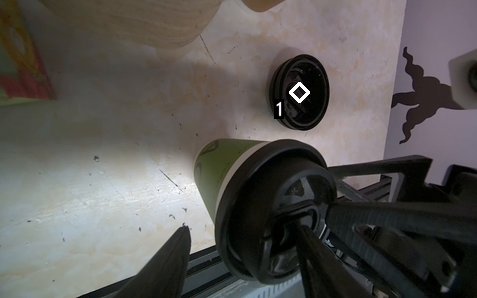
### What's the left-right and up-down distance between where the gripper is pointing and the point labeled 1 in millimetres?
84 millimeters to the right, then 41 millimeters up

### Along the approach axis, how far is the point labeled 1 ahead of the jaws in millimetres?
179 millimeters

